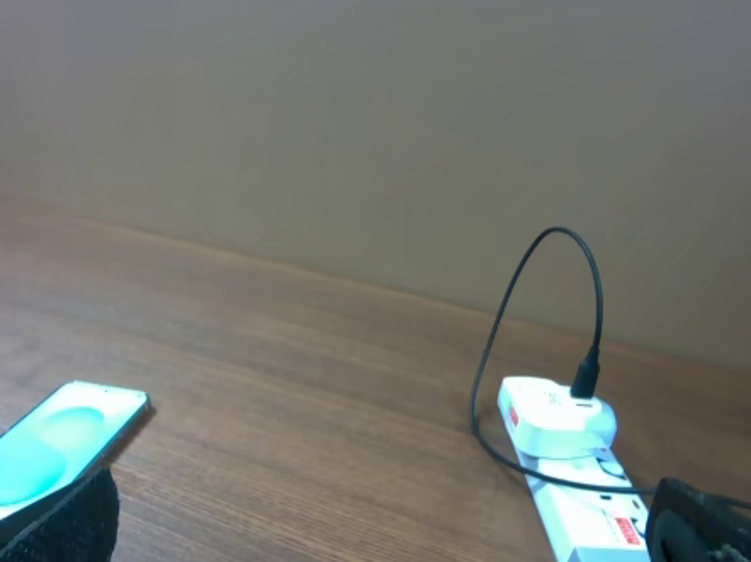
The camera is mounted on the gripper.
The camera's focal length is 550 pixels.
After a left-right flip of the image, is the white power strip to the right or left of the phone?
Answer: left
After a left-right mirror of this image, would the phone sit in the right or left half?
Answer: right
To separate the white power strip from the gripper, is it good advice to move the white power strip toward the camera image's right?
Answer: yes
